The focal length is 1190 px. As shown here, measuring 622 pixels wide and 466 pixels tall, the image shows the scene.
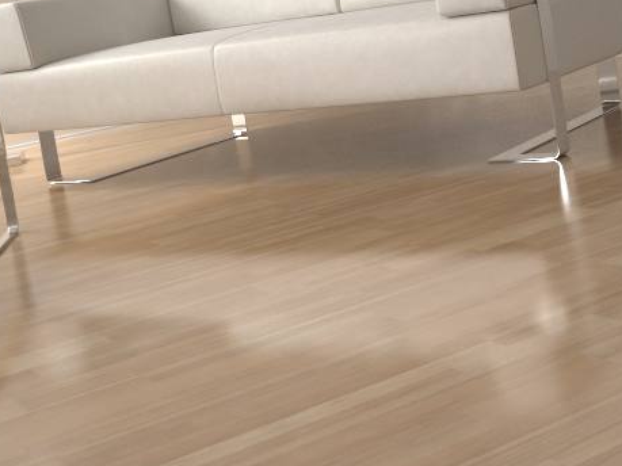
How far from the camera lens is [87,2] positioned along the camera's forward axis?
12.2 feet

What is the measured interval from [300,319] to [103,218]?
130cm

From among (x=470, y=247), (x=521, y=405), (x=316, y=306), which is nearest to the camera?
(x=521, y=405)

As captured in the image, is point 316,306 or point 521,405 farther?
point 316,306

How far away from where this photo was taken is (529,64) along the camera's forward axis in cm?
266

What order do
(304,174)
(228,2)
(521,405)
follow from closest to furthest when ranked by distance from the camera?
(521,405)
(304,174)
(228,2)

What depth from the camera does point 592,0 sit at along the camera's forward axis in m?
2.95

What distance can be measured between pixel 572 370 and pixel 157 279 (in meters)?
1.04

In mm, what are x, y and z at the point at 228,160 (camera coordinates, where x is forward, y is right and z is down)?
(3697, -253, -226)

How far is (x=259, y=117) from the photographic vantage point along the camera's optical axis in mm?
4785

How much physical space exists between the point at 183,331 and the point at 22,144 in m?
3.48

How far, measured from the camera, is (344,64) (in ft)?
9.45

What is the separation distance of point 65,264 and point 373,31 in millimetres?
888

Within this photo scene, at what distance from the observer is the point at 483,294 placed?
5.90 ft

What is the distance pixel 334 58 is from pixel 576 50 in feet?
1.97

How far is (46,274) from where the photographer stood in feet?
8.20

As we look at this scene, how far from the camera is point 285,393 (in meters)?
1.54

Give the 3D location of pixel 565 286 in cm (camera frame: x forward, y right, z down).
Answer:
(176, 38, 8)

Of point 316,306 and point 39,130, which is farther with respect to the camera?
point 39,130

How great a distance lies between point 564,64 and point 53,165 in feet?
5.84

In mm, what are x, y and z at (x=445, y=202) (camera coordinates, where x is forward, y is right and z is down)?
(2510, 284, -64)

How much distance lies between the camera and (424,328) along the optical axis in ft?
5.54
